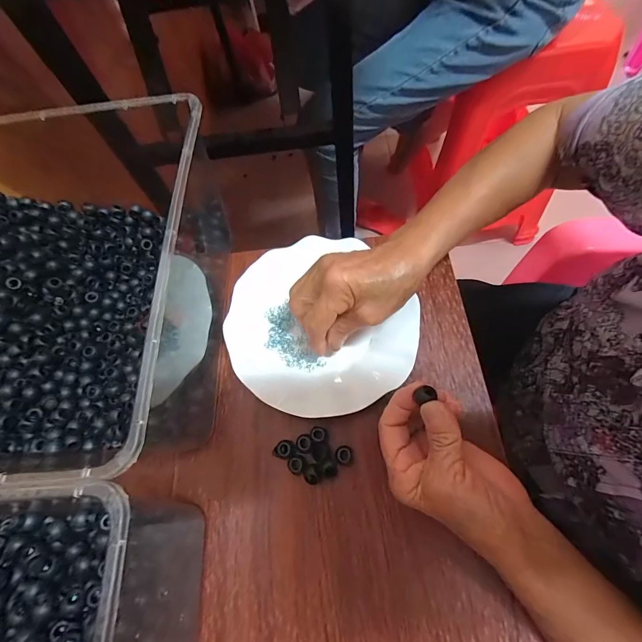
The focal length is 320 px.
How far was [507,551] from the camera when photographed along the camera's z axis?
0.200m

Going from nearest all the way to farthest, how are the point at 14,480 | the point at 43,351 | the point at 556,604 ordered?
1. the point at 14,480
2. the point at 556,604
3. the point at 43,351

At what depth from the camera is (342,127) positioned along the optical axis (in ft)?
1.733

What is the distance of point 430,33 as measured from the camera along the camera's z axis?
501 millimetres

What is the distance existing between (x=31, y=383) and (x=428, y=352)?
0.378 meters

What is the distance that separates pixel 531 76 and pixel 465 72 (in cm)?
16.2

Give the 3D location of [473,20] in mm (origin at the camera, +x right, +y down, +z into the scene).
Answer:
(227, -446, 482)

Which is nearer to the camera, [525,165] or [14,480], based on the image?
[14,480]

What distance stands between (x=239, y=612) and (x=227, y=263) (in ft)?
1.008

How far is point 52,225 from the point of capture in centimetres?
35.6

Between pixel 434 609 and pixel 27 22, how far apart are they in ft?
2.314

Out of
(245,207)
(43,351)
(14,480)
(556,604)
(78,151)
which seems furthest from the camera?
(245,207)

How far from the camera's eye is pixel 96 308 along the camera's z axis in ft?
1.141

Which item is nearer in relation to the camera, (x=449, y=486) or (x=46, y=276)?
(x=449, y=486)

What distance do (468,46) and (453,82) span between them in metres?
0.049

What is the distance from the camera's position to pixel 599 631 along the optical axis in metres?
0.199

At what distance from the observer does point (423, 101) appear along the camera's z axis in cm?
56.6

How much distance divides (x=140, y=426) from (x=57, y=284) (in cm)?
26.0

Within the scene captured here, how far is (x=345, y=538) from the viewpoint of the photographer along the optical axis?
0.851 ft

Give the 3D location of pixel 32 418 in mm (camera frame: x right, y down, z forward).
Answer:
(-265, 90, 298)

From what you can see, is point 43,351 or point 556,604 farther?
point 43,351

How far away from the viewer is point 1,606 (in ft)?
0.751

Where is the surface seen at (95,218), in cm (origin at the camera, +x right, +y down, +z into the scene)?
(-25.7, -11.7, 36.9)
